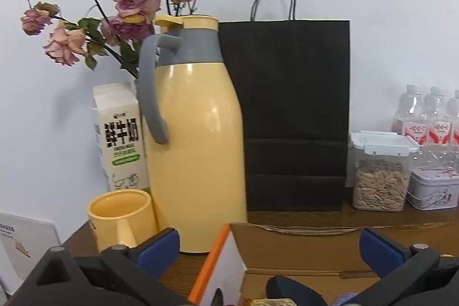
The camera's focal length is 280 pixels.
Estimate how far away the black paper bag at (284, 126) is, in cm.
48.2
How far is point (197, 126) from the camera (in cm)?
32.6
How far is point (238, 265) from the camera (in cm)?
30.9
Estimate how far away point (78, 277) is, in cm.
6.5
